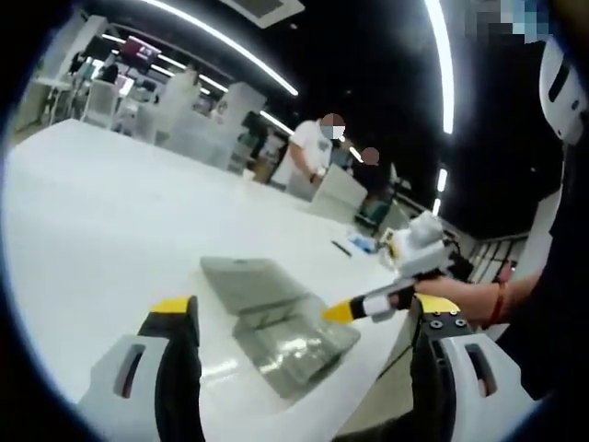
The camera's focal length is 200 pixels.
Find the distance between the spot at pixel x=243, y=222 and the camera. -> Roughly 57.4 cm.
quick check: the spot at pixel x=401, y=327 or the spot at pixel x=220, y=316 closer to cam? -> The spot at pixel x=220, y=316 is the nearer one.
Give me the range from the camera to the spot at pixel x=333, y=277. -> Close to 54.7 cm.
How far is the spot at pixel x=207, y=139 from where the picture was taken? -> Maybe 103.4 cm.
